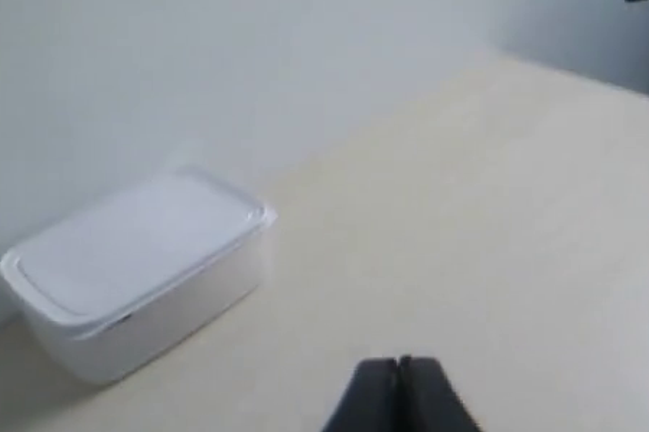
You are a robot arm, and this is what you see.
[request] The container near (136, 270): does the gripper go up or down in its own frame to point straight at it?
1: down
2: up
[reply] 1: down
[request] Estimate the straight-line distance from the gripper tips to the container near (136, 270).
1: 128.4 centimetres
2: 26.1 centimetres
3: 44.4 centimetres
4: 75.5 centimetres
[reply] 3: 44.4 centimetres
